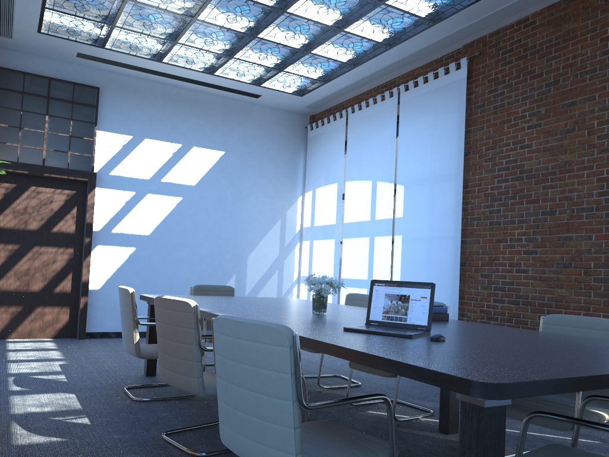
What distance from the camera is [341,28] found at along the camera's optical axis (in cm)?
621

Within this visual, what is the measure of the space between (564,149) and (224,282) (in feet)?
18.1

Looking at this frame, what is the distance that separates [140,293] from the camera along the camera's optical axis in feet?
26.6

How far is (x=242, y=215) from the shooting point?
29.5 ft

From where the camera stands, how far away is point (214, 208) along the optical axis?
8732mm

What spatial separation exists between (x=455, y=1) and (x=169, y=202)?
16.5 feet

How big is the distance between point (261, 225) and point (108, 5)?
4.22m

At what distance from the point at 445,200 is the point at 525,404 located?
3.69 metres

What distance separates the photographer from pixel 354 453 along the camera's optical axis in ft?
6.90

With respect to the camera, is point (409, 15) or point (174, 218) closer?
point (409, 15)

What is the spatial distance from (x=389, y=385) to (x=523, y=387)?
3.98 metres

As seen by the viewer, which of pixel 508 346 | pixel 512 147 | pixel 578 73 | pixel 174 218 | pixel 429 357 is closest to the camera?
pixel 429 357

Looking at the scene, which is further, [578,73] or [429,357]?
[578,73]

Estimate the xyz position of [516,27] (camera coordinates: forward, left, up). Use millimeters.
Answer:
(5791, -2330, 2443)

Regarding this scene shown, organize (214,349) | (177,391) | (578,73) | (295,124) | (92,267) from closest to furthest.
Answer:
(214,349) < (177,391) < (578,73) < (92,267) < (295,124)

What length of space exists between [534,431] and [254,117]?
22.4 ft

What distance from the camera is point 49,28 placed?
21.7 ft

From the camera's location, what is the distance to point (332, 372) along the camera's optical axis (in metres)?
6.02

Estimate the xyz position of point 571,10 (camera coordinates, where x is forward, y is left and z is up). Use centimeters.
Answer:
(523, -265, 237)

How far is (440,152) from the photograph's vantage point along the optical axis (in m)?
6.58

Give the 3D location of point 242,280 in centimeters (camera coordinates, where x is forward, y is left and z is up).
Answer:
(896, 105, -53)

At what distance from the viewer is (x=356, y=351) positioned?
2099 millimetres

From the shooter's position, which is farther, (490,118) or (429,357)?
(490,118)
